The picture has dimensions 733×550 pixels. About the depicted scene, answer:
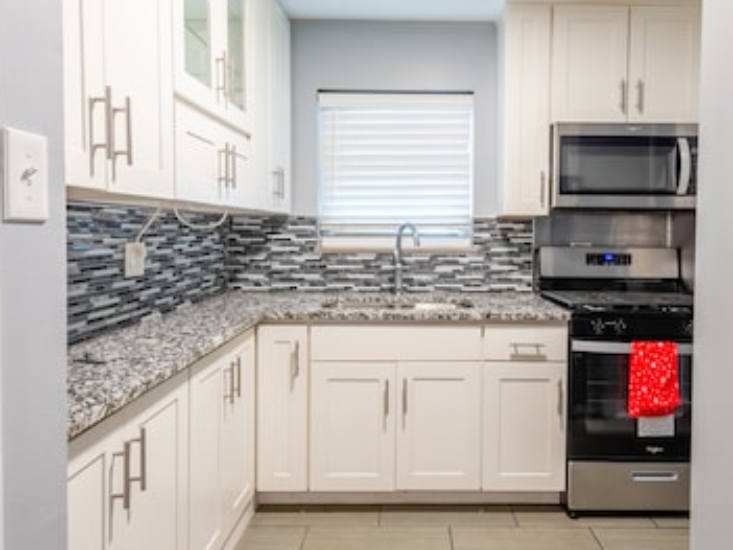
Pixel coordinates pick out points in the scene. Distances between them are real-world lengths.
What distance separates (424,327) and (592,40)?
162 centimetres

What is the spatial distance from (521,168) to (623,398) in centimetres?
115

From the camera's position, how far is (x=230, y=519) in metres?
2.21

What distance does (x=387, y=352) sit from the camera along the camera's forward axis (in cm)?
248

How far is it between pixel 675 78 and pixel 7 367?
112 inches

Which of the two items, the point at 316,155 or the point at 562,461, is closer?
the point at 562,461

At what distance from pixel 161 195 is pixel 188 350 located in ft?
1.53

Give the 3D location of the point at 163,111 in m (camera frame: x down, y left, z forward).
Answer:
(-0.45, 0.54, 1.53)

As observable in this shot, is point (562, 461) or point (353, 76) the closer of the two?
point (562, 461)

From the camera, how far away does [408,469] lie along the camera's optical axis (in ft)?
8.26

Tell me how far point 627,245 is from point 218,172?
2147 mm

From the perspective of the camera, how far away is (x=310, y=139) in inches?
121

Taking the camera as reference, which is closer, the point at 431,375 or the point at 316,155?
the point at 431,375

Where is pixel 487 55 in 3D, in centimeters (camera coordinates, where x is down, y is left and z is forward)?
(-122, -68, 292)

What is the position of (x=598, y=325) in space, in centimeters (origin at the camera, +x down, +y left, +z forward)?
(21, -100, 233)

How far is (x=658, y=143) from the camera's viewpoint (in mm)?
2484

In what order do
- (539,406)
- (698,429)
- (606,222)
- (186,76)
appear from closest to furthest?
(698,429) < (186,76) < (539,406) < (606,222)

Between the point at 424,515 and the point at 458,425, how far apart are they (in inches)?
16.0

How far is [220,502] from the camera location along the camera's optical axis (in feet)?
6.80

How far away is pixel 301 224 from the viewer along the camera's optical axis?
3130 mm

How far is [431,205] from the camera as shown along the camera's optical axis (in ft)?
10.0

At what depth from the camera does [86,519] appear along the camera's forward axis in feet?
3.98

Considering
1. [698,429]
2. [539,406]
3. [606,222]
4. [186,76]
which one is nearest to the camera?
[698,429]
